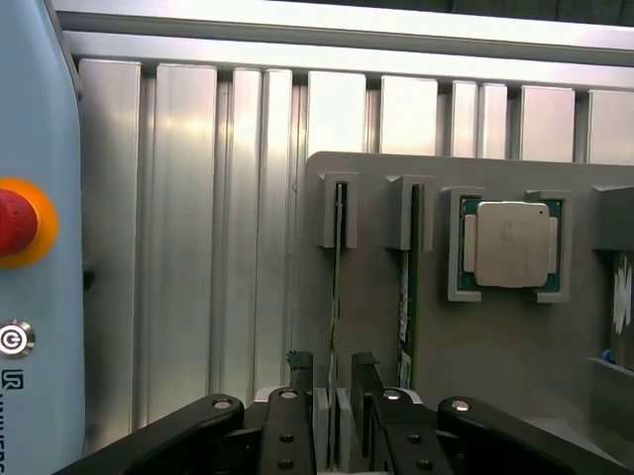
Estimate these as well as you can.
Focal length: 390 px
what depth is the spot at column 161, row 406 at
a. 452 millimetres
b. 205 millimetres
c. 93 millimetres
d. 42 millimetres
b.
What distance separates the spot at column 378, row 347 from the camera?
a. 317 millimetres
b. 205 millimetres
b.
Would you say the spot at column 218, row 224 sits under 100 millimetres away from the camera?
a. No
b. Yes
a.
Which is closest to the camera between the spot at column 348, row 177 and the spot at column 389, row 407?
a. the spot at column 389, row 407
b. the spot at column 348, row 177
a.
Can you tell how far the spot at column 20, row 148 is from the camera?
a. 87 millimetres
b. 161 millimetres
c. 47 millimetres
b.
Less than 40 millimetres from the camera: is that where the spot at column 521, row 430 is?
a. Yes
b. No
b.
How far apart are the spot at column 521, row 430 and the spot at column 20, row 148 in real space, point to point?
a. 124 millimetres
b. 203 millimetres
b.
